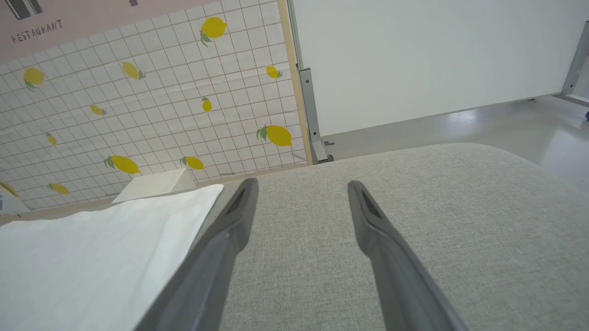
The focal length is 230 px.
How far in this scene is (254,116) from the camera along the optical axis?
29.89 inches

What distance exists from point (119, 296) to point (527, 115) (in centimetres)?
150.7

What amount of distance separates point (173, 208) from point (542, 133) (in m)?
1.323

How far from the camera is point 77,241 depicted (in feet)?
0.862

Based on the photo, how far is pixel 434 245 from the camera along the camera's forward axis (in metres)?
0.182

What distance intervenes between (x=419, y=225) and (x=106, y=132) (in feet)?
3.167

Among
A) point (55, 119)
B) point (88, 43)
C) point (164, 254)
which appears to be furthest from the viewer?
point (55, 119)

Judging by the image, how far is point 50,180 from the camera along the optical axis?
86.9 cm

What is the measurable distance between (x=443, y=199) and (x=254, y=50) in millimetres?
622

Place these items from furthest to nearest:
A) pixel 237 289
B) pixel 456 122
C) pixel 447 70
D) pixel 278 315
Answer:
1. pixel 456 122
2. pixel 447 70
3. pixel 237 289
4. pixel 278 315

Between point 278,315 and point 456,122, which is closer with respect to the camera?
point 278,315

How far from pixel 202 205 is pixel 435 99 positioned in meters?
1.022

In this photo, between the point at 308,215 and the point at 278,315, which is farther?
the point at 308,215

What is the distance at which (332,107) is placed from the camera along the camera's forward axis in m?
0.944

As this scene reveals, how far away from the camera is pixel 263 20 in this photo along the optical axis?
2.009 feet

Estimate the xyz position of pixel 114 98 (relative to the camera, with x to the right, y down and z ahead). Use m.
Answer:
(-0.576, -0.212, 0.708)

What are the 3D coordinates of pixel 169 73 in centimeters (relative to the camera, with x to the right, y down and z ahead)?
(-37.7, -27.6, 67.6)

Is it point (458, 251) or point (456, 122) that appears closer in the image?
point (458, 251)

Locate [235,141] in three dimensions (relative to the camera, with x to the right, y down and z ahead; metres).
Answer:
(-0.208, -0.083, 0.806)

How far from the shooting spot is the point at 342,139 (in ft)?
3.473

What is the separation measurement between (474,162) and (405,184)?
0.326 ft

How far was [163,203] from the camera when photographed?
303 mm

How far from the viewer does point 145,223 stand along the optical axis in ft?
0.886
